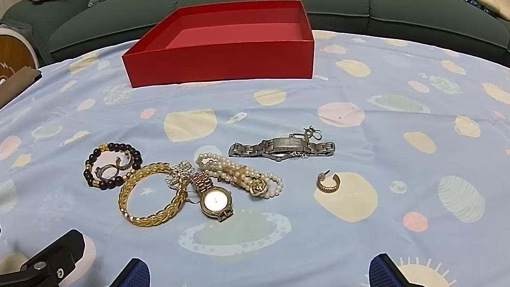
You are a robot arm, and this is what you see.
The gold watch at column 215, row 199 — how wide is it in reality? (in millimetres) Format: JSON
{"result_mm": 21}

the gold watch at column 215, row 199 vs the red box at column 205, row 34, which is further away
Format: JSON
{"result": "red box"}

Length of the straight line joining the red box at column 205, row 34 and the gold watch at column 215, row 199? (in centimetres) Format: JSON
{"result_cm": 37.6}

